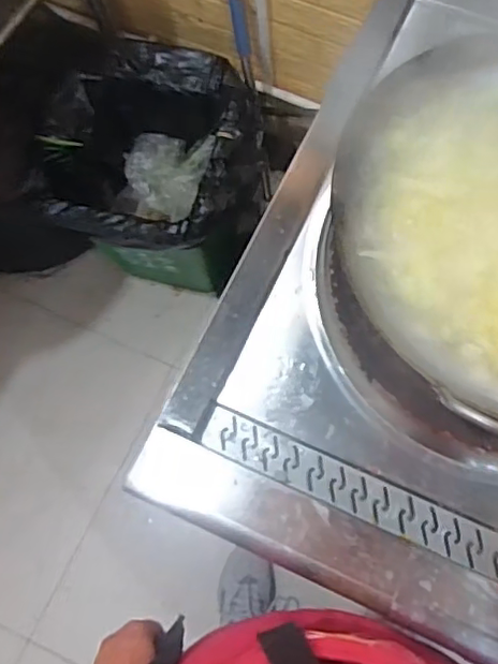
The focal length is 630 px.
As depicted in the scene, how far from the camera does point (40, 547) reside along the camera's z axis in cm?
135.5

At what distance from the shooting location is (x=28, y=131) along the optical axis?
4.123 ft

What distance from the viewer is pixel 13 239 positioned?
1391 millimetres

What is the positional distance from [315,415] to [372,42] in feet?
1.527

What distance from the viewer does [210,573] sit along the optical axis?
50.48 inches

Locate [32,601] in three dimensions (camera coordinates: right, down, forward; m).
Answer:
(-0.396, 0.499, 1.321)

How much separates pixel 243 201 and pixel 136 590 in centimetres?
78.1

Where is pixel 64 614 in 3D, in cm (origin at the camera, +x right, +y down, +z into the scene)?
(-33.4, 52.2, 131.3)

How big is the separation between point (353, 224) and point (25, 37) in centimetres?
91.9

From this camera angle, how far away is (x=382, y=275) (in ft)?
1.858

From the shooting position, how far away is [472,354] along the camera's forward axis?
54.9 centimetres

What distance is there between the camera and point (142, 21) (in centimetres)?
117.5

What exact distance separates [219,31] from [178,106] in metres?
0.173

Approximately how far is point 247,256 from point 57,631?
3.095 ft

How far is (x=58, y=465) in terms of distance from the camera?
4.575ft

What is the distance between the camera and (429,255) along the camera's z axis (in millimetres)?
581

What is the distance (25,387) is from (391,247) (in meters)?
1.039

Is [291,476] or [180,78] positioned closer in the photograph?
[291,476]

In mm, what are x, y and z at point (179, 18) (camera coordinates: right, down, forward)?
(-127, -605, 1176)
